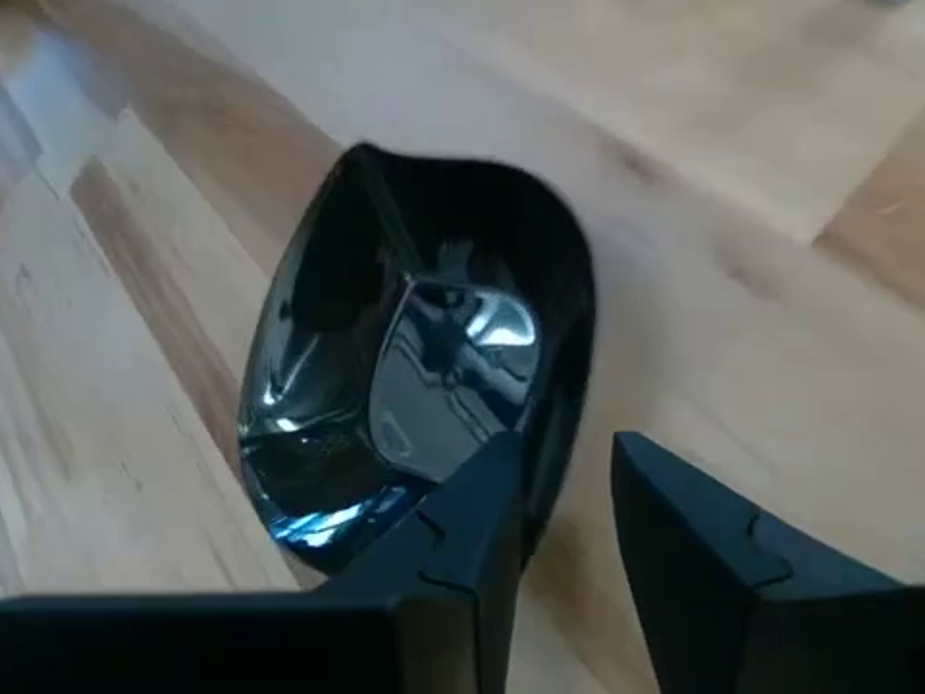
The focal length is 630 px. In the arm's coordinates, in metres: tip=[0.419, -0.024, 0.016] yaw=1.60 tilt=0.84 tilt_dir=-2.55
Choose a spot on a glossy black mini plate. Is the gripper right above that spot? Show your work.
Glossy black mini plate: at (409, 367)
Spot straight below the gripper: (620, 467)
Gap right in the picture ~ -0.041 m
Gap up in the picture ~ 0.022 m
Picture right, in the arm's axes = (cos(yaw), sin(yaw)) = (cos(1.60), sin(1.60)) = (-0.029, 1.000)
Picture up, in the arm's axes = (-sin(yaw), cos(yaw)) = (-1.000, -0.029)
Move = gap right * picture right + gap up * picture up = -0.041 * (-0.029, 1.000) + 0.022 * (-1.000, -0.029) = (-0.021, -0.042) m
Goal = tip + move = (0.419, -0.024) + (-0.021, -0.042) = (0.398, -0.066) m
Length of the move = sqrt((-0.021)**2 + (-0.042)**2) = 0.047 m
Lined up (within 0.02 m)? 0.047 >= 0.02, so no
